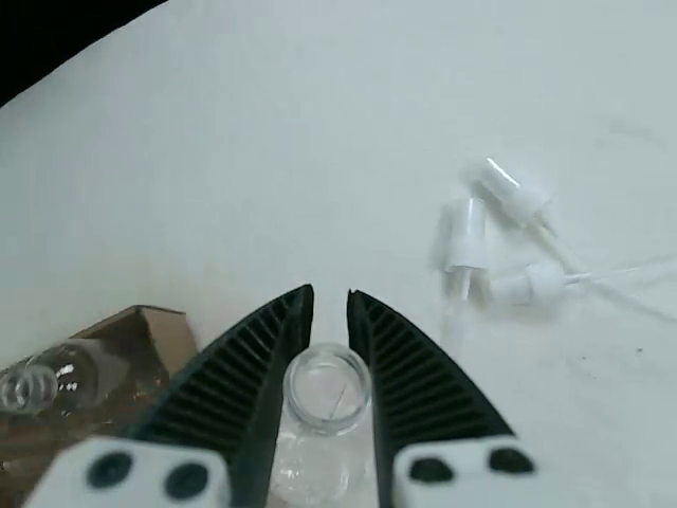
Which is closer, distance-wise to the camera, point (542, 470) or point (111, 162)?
point (542, 470)

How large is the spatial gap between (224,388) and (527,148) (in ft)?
0.852

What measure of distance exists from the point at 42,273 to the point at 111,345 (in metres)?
0.118

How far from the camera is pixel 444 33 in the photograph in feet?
1.070

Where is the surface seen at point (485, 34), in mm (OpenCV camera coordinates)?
(93, -148, 321)

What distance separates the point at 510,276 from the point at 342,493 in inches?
6.10

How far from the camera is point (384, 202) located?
303mm

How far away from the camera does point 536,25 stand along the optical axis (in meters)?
0.317

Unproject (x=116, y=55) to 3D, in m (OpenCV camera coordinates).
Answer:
(-0.177, -0.154, 0.370)

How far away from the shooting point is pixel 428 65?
322 millimetres

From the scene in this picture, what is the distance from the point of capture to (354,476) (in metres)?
0.267

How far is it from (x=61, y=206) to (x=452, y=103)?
0.930ft

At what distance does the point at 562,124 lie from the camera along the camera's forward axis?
0.297m

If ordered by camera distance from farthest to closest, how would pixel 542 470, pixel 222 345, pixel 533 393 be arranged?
pixel 533 393 > pixel 222 345 > pixel 542 470

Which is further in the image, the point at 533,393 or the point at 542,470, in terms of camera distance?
the point at 533,393

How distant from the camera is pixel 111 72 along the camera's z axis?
0.367 meters

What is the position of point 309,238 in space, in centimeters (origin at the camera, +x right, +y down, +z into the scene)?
(-2.4, -1.0, 30.5)

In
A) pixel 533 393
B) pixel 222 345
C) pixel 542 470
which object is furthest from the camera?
pixel 533 393

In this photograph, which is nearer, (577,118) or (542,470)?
(542,470)

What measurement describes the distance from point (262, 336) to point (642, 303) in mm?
235

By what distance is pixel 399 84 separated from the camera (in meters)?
0.322

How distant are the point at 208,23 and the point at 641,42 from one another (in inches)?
11.77

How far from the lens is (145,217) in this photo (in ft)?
1.085
